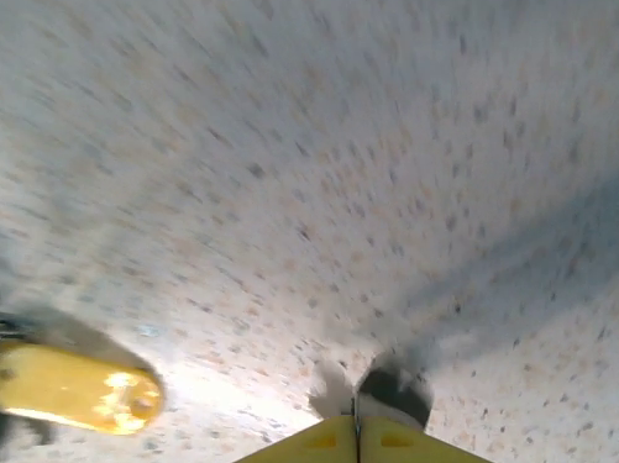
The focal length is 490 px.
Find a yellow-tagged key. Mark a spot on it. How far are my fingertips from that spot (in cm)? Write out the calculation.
Where the fingertips would meet: at (359, 442), depth ≈ 9.3 cm
Yellow-tagged key: at (42, 382), depth ≈ 15.0 cm
Forward = object depth - fingertip depth = 15.0 - 9.3 = 5.7 cm
Right of the fingertips ≈ -9.8 cm
Down from the fingertips ≈ 0.3 cm
Total distance = √(forward² + right² + down²) = √(5.7² + (-9.8)² + 0.3²) = 11.3 cm
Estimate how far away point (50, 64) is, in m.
0.147
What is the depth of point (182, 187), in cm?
15.1
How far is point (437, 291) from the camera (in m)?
0.154
